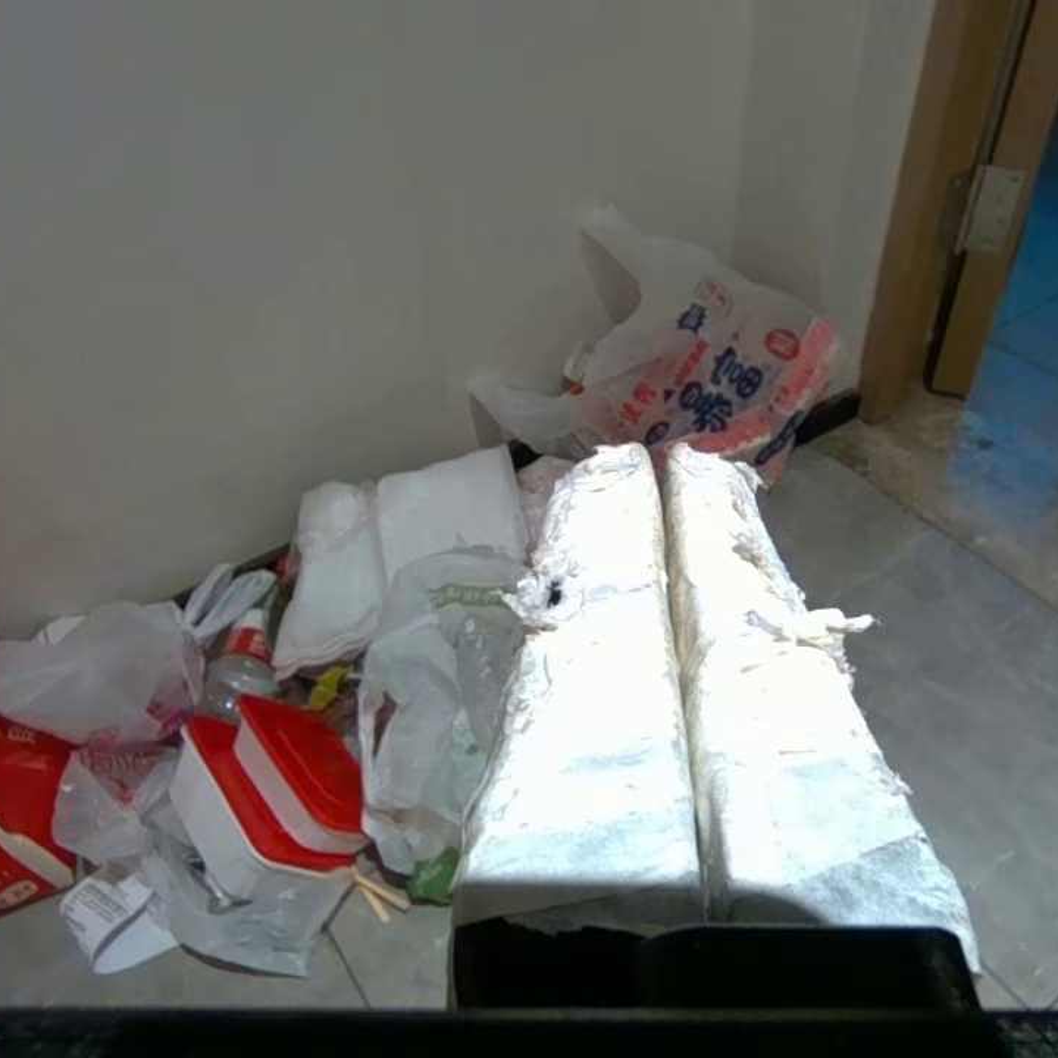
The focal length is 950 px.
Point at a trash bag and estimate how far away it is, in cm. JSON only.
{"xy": [443, 651], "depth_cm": 69.4}
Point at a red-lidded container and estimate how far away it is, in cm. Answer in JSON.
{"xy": [293, 754], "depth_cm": 81.9}
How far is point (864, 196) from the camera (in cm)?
104.6
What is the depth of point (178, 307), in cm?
83.1
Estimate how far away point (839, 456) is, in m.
1.214
